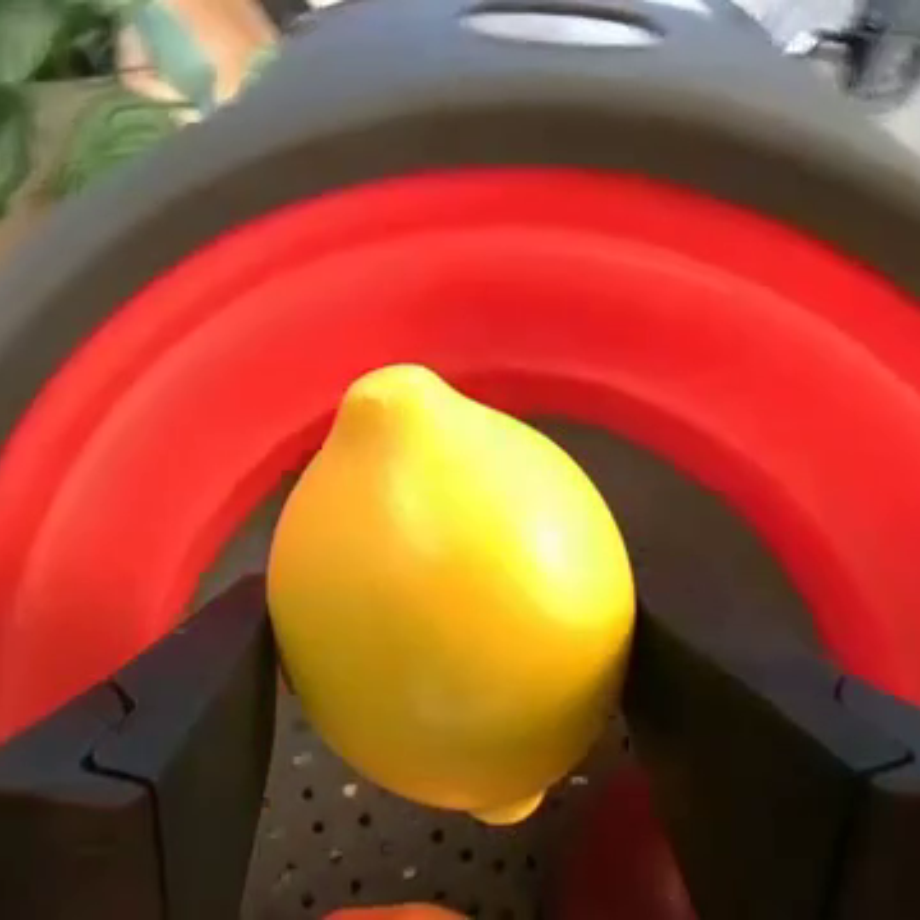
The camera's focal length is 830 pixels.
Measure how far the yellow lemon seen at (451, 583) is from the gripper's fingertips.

Looks like 2.6 centimetres.

